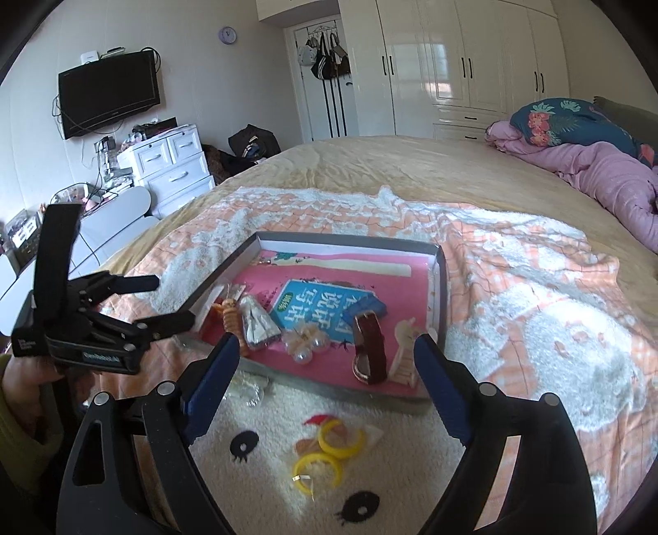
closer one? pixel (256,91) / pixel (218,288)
pixel (218,288)

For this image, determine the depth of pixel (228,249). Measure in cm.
46.5

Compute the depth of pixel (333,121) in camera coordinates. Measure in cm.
299.0

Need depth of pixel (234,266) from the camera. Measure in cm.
38.3

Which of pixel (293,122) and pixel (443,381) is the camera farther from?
pixel (293,122)

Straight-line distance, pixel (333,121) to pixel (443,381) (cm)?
356.8

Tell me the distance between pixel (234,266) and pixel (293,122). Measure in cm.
329.4

